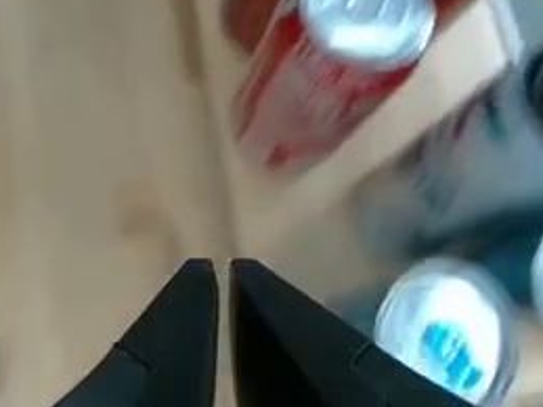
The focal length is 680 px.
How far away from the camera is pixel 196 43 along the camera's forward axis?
449 millimetres

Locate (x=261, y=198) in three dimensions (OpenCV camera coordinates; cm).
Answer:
(-0.7, -0.3, 38.4)

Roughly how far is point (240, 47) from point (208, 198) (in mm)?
94

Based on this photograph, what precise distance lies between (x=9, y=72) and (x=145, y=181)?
11.1cm

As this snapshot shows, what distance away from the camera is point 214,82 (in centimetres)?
39.9

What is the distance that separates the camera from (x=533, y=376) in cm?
25.5

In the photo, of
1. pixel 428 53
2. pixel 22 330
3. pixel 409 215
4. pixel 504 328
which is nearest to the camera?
pixel 504 328

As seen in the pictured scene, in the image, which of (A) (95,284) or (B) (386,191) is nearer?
(B) (386,191)

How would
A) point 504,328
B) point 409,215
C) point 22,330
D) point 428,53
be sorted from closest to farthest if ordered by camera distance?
point 504,328, point 409,215, point 22,330, point 428,53

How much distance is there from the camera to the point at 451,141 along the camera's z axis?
29.6cm

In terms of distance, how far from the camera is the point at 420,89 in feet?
1.430

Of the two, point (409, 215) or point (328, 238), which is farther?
point (328, 238)

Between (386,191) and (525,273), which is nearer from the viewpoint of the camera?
(525,273)

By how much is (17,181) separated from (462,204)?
0.810 ft

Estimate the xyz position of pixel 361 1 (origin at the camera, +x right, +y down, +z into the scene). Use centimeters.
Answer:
(3.6, -8.3, 28.5)

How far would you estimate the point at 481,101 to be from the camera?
10.93 inches

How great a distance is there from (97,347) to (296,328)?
32.2cm

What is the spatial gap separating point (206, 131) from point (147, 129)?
0.124 ft

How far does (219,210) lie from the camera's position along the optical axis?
0.421 m

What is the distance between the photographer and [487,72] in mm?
453

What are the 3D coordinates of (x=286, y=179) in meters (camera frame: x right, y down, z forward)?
(0.007, -0.014, 0.390)

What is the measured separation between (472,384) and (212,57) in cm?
24.1

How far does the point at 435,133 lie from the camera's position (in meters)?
0.313
